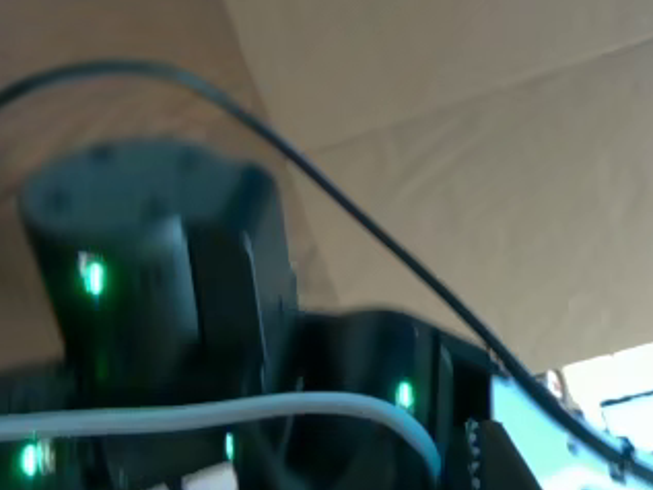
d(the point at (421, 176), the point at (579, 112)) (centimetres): 23
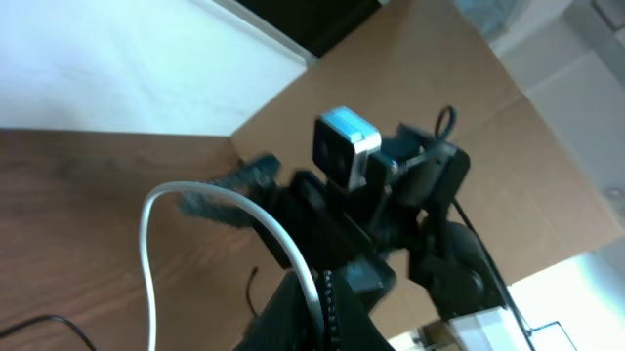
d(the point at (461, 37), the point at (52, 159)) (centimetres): 94
